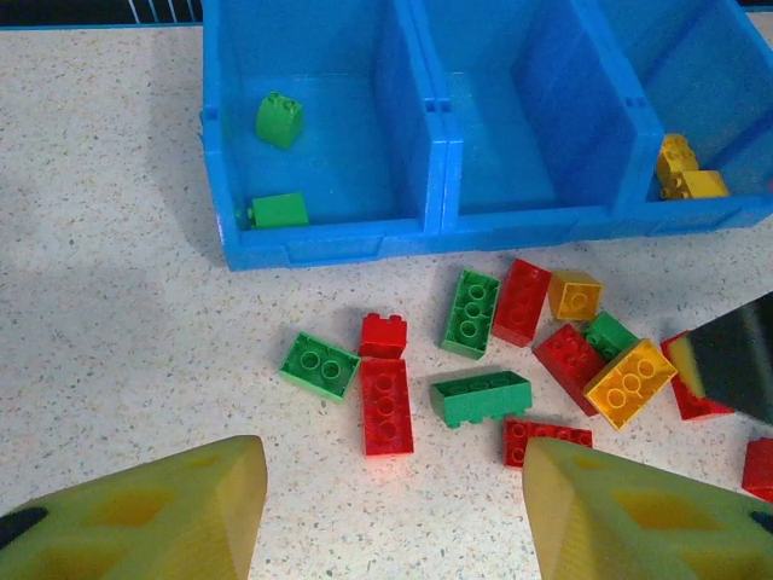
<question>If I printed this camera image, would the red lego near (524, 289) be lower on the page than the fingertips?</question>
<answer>No.</answer>
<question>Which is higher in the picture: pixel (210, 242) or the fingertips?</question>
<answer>In the picture, pixel (210, 242) appears higher than the fingertips.</answer>
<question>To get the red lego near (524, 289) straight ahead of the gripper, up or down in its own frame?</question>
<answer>In the end effector's frame, the vertical direction toward the red lego near (524, 289) is down.</answer>
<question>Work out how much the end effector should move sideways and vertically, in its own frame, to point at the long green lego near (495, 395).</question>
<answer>The alignment correction needed for the long green lego near (495, 395) in the gripper's own frame is 2.7 in to the right and 5.4 in down.</answer>
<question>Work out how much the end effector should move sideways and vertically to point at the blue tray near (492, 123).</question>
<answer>The in-plane displacement between the gripper axis and the blue tray amounts to 3.8 in to the right and 0.3 in up.</answer>
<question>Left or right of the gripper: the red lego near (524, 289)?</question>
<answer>The red lego near (524, 289) lies to the gripper's right.</answer>
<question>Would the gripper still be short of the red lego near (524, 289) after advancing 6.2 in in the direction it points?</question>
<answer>Yes.</answer>
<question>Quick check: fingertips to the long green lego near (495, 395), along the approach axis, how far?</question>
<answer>To be level with the long green lego near (495, 395), the gripper must still advance 7.3 in.</answer>
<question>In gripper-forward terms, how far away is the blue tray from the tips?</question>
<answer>Looking down the gripper's axis, the fingertips are behind the blue tray by 16.7 in.</answer>
